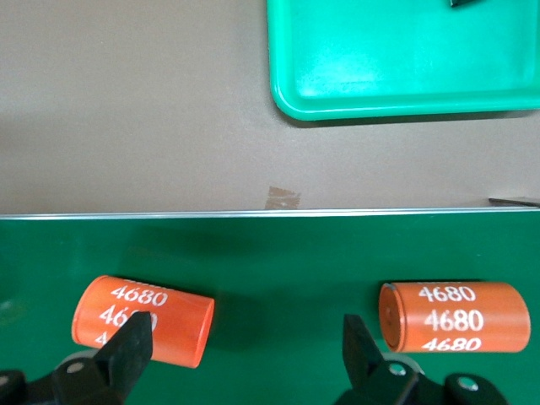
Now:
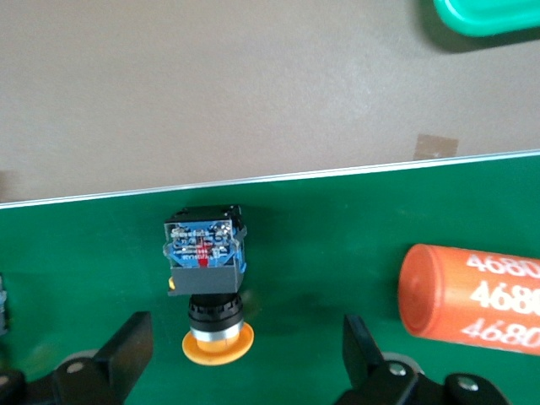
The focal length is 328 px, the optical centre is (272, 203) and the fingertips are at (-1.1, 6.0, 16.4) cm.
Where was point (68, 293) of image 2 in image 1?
out of view
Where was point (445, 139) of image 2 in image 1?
[290, 192]
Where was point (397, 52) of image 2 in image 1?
[255, 123]
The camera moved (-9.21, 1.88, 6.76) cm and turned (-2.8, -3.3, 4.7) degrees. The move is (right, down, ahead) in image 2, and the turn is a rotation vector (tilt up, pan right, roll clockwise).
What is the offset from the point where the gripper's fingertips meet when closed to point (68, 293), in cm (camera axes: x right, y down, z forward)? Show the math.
Same point in image 1: out of view, so can't triangulate
Depth ≈ 19.6 cm
Right of the camera = (x - centre x) * depth / focal length = (68 - 272) * 19.6 / 328 = -12.2 cm
Down from the camera = (y - centre y) * depth / focal length = (293 - 203) * 19.6 / 328 = 5.4 cm
Offset = (right, down, depth) - fingertips = (-12.2, 5.4, 19.6) - (-1.1, 6.0, 16.4) = (-11.1, -0.6, 3.2) cm
If I closed now, would that point be between the fingertips? no
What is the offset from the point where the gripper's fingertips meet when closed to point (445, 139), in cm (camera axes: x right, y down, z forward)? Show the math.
Same point in image 1: (290, 192)
Lens distortion: small
With the camera's turn undone = (290, 192) rotated by (2.8, 3.3, -4.7) degrees = (307, 174)
Shift in x = 307 - 445 = -138 px
Pixels from centre = 307 - 272 = 35 px
Depth = (focal length * move right - pixels from centre * move ahead) / shift = (328 * (-9.21) - 35 * 6.76) / (-138) = (-3020.88 - 236.6) / (-138) = -3257.48 / (-138) = 23.6 cm
Right of the camera ≈ 12.6 cm
Down from the camera ≈ -4.7 cm
Offset = (right, down, depth) - fingertips = (12.6, -4.7, 23.6) - (-1.1, 6.0, 16.4) = (13.7, -10.7, 7.2) cm
If I closed now, would that point be between the fingertips? no
